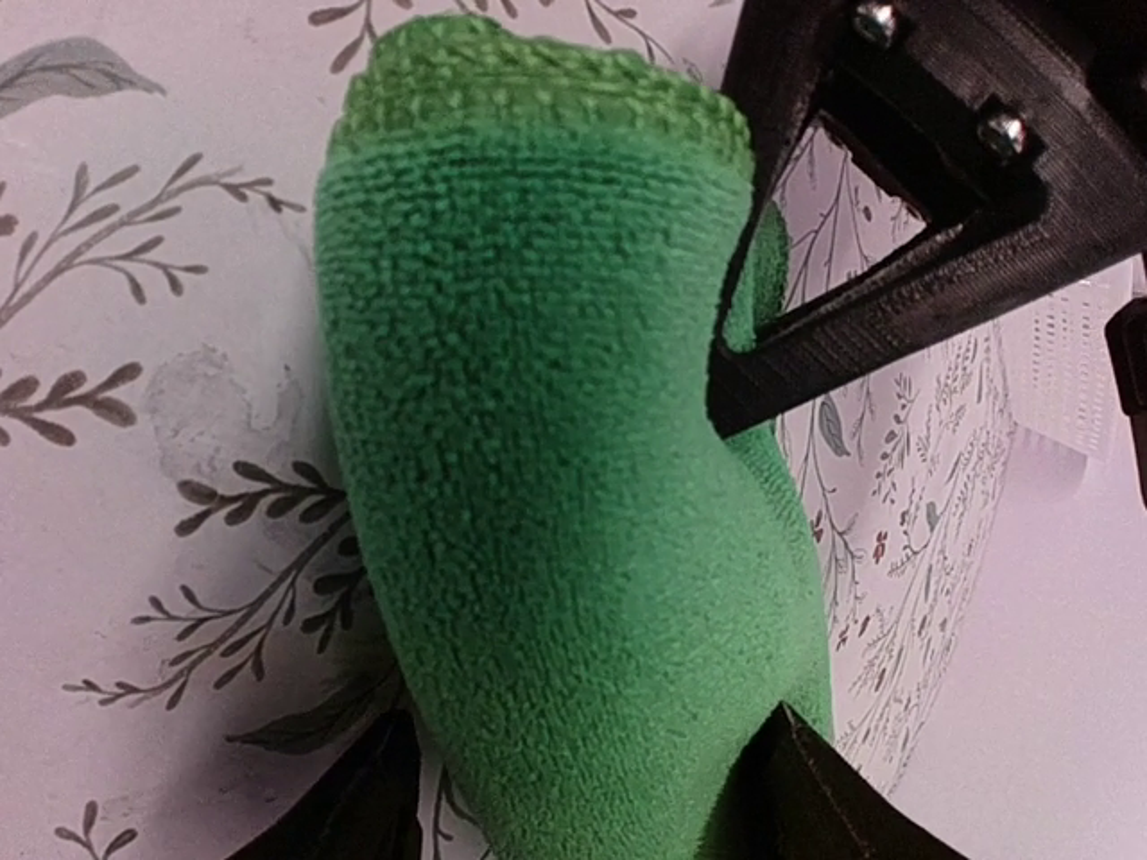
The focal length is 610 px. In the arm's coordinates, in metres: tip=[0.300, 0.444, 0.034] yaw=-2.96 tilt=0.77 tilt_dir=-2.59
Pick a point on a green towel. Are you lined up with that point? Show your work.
Green towel: at (595, 577)
Where the gripper would land if lowered vertically: (584, 737)
Gap right in the picture ≈ -0.015 m
Gap up in the picture ≈ 0.041 m
Picture right, in the arm's axes = (cos(yaw), sin(yaw)) = (cos(-2.96), sin(-2.96)) = (-0.984, -0.181)
Picture up, in the arm's axes = (-sin(yaw), cos(yaw)) = (0.181, -0.984)
Move = gap right * picture right + gap up * picture up = -0.015 * (-0.984, -0.181) + 0.041 * (0.181, -0.984) = (0.022, -0.038) m
New position = tip + move = (0.300, 0.444) + (0.022, -0.038) = (0.322, 0.406) m
Distance to move = sqrt(0.022^2 + (-0.038)^2) = 0.044 m
Lined up (within 0.02 m)? 0.044 >= 0.02, so no
